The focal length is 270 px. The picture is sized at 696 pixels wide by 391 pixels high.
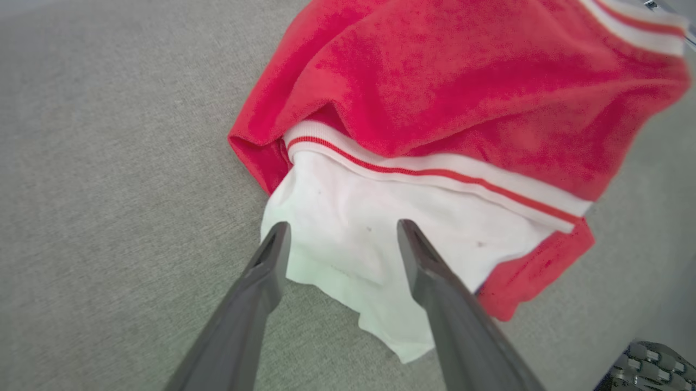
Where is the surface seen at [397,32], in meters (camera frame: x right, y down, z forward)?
(0.021, -0.068, 0.117)

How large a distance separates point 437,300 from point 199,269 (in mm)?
122

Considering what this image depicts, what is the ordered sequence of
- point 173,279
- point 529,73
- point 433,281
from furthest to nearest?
point 173,279 > point 529,73 > point 433,281

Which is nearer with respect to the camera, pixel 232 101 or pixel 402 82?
pixel 402 82

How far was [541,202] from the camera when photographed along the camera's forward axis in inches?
4.17

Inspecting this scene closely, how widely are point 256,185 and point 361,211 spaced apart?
69 millimetres

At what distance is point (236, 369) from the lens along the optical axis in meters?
0.057

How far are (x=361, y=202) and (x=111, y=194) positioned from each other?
0.458 ft

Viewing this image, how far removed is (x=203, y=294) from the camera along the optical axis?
134 mm

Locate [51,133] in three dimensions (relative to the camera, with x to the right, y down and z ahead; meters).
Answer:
(-0.183, -0.033, 0.154)

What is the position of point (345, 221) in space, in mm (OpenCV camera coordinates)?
(-1, 15, 122)

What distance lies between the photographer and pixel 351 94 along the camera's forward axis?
0.407 feet

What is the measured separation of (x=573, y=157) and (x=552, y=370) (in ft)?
0.472

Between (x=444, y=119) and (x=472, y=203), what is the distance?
3.8 centimetres

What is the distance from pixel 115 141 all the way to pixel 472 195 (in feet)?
0.657

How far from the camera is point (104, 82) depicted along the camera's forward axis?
0.173 m

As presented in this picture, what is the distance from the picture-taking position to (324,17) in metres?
0.132

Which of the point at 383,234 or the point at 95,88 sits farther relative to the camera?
the point at 95,88

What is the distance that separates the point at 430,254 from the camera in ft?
0.268

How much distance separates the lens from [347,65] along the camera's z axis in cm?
12.5

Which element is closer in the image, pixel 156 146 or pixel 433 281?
pixel 433 281

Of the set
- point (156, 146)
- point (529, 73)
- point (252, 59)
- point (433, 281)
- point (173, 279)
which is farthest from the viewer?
point (252, 59)

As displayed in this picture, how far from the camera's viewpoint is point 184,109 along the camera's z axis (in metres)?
0.169
